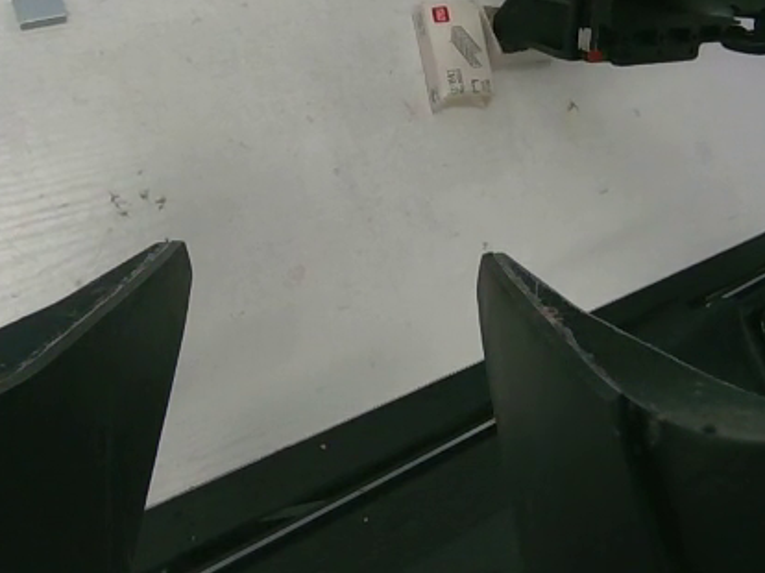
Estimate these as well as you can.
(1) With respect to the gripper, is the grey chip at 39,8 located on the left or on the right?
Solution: Hmm, left.
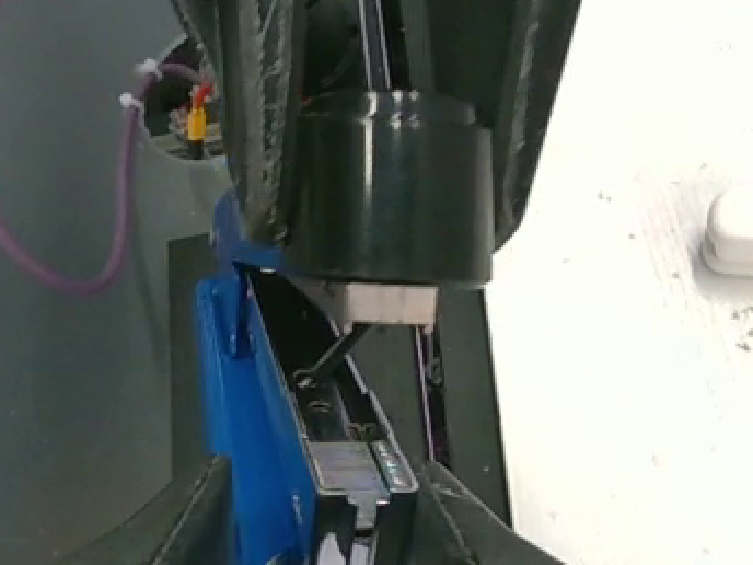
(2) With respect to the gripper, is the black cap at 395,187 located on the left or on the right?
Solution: Hmm, right.
